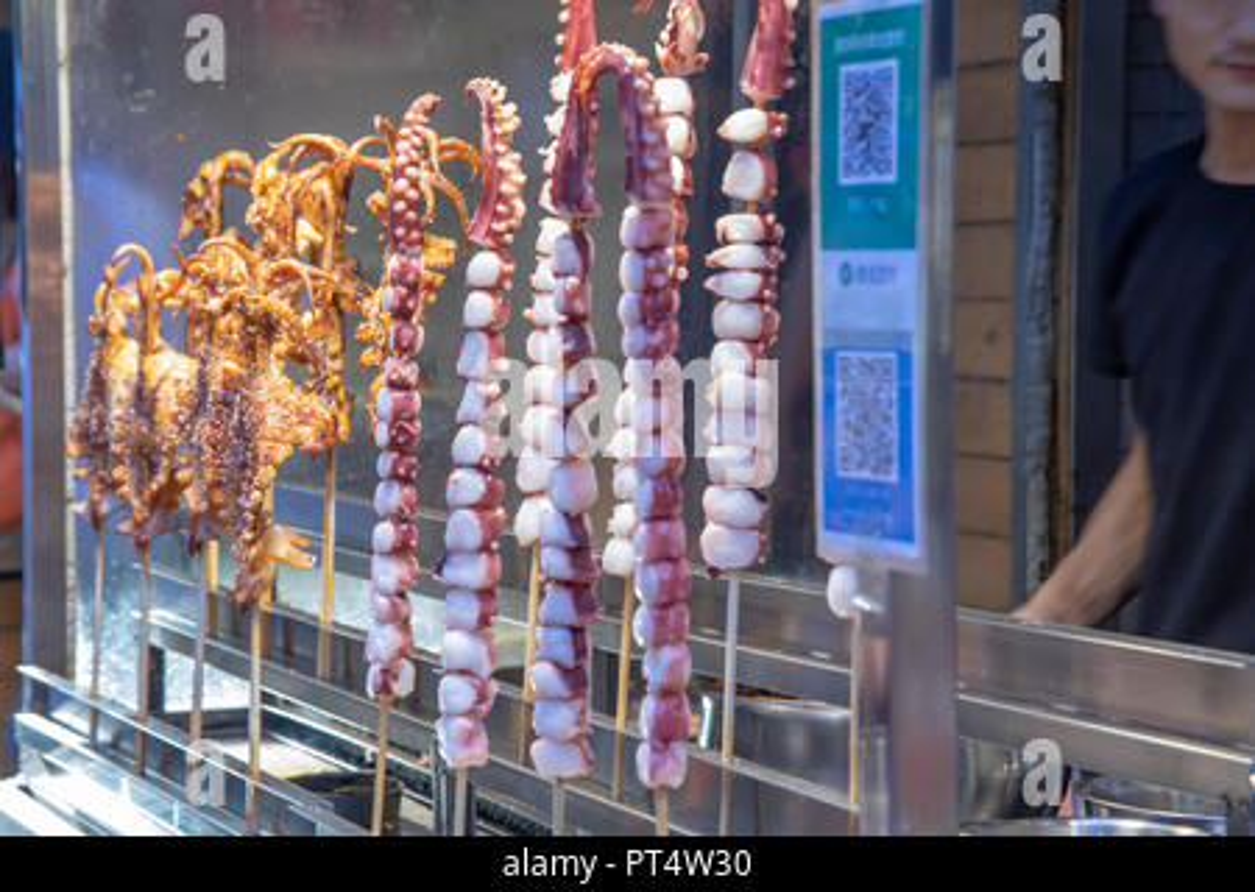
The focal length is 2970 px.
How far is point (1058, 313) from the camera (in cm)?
125.1
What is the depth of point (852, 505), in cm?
102.5
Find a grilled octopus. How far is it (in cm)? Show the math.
Position in the image: (481, 447)
Edges: (458, 765), (497, 85)
Apparent size = sqrt((497 - 458)**2 + (765 - 85)**2) = 681 px
Real size ~ 28.5 cm
Distance = focal length * real size / apparent size = 2970 * 28.5 / 681 = 124.3 cm
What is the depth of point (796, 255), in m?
1.325
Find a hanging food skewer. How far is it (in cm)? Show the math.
Position in the image: (645, 408)
Edges: (617, 45), (651, 787)
Apparent size = sqrt((651 - 617)**2 + (787 - 45)**2) = 743 px
Real size ~ 28.6 cm
Distance = focal length * real size / apparent size = 2970 * 28.6 / 743 = 114.3 cm
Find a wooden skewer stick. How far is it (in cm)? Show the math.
Position in the image: (729, 701)
Edges: (723, 834), (734, 575)
Apparent size = sqrt((734 - 723)**2 + (834 - 575)**2) = 259 px
Real size ~ 10.5 cm
Distance = focal length * real size / apparent size = 2970 * 10.5 / 259 = 120.4 cm
